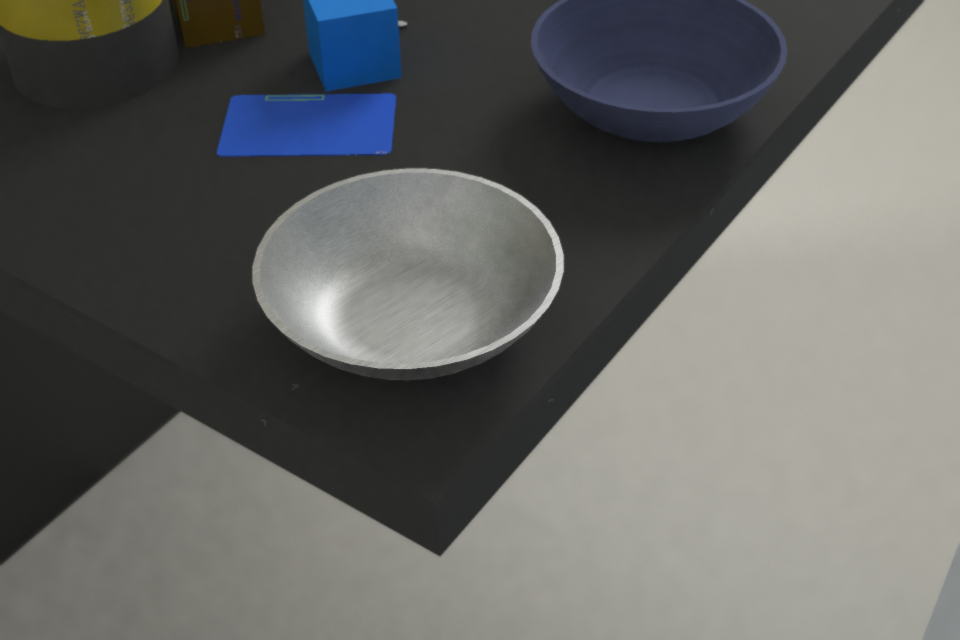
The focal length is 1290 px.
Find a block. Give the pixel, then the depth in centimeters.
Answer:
[353,41], 66.2 centimeters

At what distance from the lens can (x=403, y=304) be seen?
54.6 cm

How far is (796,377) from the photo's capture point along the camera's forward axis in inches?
70.51

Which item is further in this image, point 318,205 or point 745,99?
point 745,99

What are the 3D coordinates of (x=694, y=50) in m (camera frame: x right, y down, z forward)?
(0.113, -0.142, 0.678)

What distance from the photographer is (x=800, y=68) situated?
687 millimetres

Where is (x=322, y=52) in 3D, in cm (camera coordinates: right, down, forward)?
(-8.1, -13.7, 66.1)

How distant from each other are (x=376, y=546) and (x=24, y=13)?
1049 millimetres

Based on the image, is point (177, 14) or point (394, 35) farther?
point (177, 14)

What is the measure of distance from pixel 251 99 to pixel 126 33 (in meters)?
0.07

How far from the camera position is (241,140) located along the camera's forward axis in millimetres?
643

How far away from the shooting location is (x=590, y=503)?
1631 mm

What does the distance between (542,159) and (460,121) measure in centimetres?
5.3

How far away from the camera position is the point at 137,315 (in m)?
0.55

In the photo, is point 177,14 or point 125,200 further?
point 177,14

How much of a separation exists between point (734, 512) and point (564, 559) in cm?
22.8

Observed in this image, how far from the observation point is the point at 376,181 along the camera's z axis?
56.7 cm

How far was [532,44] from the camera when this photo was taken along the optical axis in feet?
2.08
